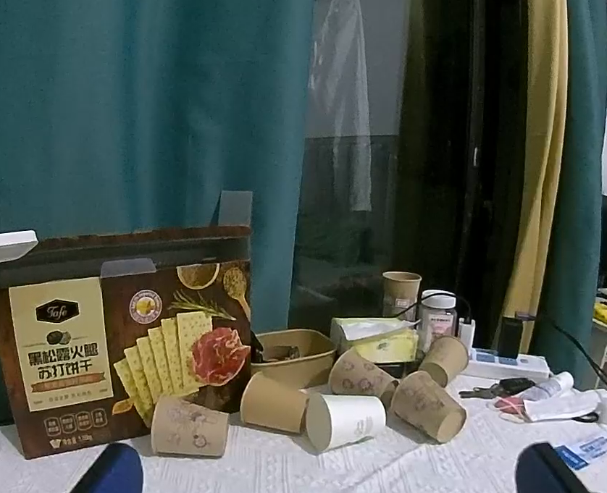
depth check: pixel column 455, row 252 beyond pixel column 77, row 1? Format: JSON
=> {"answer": true}
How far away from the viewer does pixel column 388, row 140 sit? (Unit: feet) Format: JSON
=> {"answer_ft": 4.9}
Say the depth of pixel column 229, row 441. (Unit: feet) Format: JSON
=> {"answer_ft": 1.7}
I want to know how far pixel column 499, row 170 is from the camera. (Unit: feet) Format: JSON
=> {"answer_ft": 4.1}
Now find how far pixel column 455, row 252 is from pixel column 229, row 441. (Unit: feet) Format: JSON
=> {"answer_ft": 3.3}
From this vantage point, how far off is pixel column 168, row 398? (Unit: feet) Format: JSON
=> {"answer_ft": 1.6}
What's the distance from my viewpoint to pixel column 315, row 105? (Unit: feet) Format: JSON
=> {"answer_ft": 4.6}
